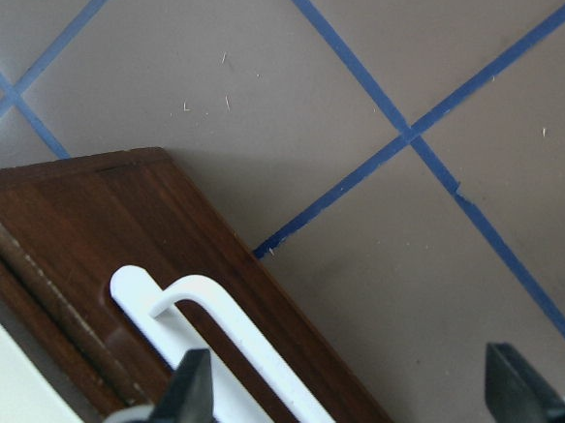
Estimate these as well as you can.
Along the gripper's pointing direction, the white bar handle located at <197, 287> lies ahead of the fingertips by 4.9 centimetres.
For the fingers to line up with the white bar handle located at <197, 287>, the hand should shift 6.5 centimetres left.
